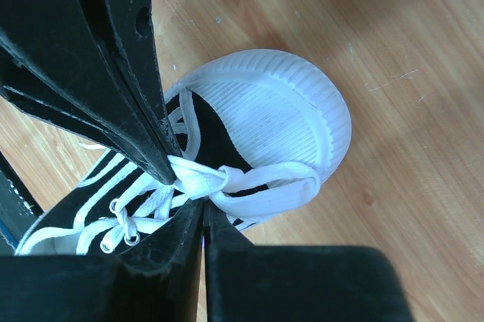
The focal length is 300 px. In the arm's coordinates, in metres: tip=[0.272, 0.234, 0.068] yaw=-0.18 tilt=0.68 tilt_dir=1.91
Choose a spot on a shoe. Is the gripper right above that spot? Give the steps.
Shoe: pixel (259, 111)
Where the gripper would land: (238, 170)
Offset right in the picture: about 0.024 m
Offset up in the picture: about 0.044 m
Picture right, in the arm's axes = (cos(yaw), sin(yaw)) = (cos(-0.18), sin(-0.18)) = (0.984, -0.179)
Picture up, in the arm's axes = (-sin(yaw), cos(yaw)) = (0.179, 0.984)
Move = offset right * picture right + offset up * picture up = 0.024 * (0.984, -0.179) + 0.044 * (0.179, 0.984) = (0.031, 0.039) m
Target = tip + move = (0.272, 0.234) + (0.031, 0.039) = (0.303, 0.273) m
Length of the move = sqrt(0.031^2 + 0.039^2) = 0.050 m
Lined up (within 0.02 m)? 0.050 >= 0.02, so no
